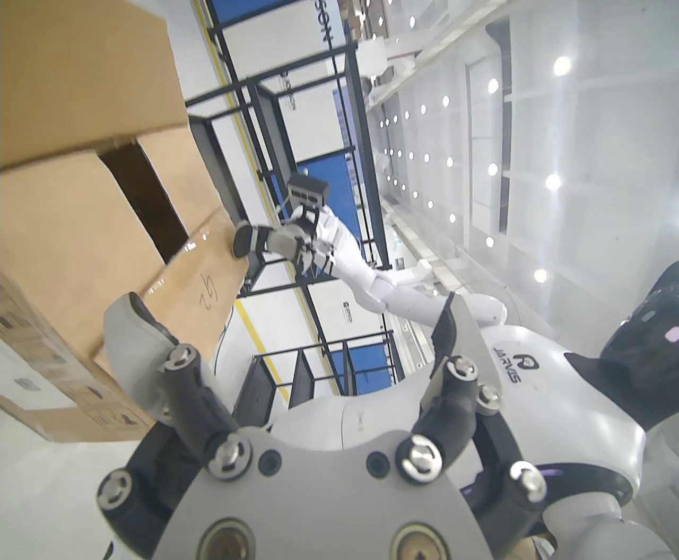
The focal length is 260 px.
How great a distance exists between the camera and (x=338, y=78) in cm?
104.5

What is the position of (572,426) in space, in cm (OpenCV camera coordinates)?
(32.4, 18.5, 30.5)

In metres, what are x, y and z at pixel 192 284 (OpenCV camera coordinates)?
(-0.158, 0.000, 0.300)

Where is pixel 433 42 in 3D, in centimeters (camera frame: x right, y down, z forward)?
(179.0, -396.8, 389.5)

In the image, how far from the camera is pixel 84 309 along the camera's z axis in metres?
0.168

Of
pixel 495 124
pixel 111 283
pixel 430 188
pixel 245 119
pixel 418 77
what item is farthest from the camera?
pixel 430 188

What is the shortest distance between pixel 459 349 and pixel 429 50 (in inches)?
230.50

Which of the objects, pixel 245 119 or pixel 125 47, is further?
pixel 245 119

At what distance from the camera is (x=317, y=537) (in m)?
0.045

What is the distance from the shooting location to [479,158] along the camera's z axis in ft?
15.086

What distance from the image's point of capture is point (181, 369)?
72mm

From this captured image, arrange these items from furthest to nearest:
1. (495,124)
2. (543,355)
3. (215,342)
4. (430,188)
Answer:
(430,188)
(495,124)
(543,355)
(215,342)

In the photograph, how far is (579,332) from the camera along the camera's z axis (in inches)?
144.14

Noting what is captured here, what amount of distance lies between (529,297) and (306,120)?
185.00 inches

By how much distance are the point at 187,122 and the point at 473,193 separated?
5.819 m

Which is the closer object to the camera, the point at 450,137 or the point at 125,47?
the point at 125,47

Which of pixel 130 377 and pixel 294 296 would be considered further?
pixel 294 296

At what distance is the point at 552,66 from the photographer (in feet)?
10.196

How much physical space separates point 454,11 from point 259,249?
5323 millimetres

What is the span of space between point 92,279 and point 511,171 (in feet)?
18.189

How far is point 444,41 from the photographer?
3.815m

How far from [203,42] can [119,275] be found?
9.814 ft

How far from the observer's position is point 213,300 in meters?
0.339
